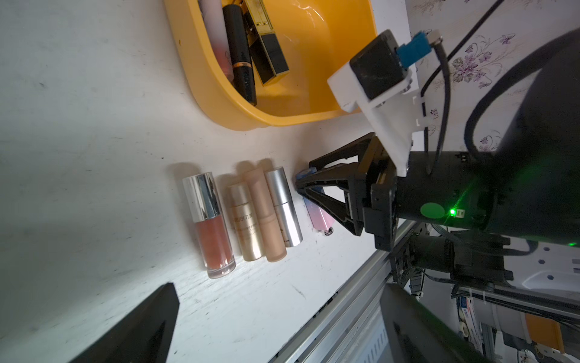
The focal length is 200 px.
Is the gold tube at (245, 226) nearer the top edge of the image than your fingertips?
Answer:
yes
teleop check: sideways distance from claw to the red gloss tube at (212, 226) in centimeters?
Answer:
5.6 centimetres to the left
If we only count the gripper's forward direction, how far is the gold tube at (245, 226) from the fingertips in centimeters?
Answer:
7.8 centimetres
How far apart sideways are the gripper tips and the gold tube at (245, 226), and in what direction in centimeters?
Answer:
3.6 centimetres to the left
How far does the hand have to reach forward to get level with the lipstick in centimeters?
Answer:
12.7 centimetres
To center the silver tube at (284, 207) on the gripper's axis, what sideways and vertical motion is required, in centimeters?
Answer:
0.2 centimetres to the left / 2.6 centimetres down
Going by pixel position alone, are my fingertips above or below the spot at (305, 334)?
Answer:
above
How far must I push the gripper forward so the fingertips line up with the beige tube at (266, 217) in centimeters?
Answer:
9.1 centimetres
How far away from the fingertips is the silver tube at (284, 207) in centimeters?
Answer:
10.7 centimetres
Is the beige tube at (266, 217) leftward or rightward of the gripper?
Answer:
left
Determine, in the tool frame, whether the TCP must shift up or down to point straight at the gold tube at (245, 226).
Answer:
down
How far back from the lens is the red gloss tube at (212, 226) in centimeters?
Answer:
15.4 centimetres
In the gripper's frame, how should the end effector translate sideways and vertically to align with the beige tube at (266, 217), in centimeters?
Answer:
1.8 centimetres to the left / 2.6 centimetres down
